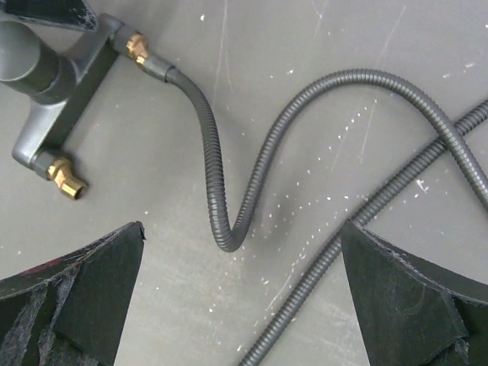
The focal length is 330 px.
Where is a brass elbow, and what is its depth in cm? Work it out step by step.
Position in the image: (72, 187)
Edges: (52, 162), (81, 193)
Size in the image = √((81 − 52)² + (193 − 162)²) = 42 px
Physical size ≈ 3.9 cm
Depth = focal length × physical size ÷ size in the image = 330 × 3.9 ÷ 42 = 30.6 cm
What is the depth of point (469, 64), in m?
0.304
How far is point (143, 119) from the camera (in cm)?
34.0
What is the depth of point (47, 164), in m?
0.316
